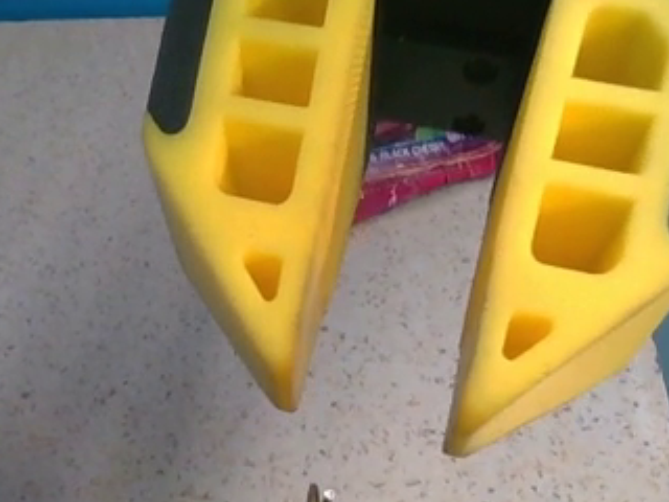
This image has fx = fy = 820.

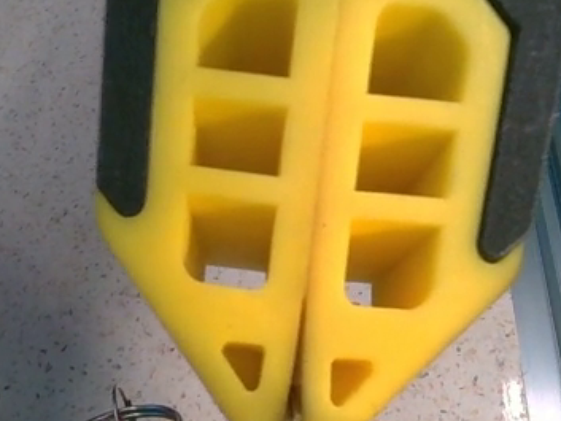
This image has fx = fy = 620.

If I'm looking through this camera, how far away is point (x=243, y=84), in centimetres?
6.9 cm

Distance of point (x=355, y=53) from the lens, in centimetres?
7.0 cm

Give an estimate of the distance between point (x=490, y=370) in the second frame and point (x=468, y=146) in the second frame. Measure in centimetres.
24.7 cm

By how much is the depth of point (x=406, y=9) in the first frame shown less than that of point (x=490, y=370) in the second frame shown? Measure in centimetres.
14.3 cm

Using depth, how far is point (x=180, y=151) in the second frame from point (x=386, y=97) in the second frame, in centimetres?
2.4 cm

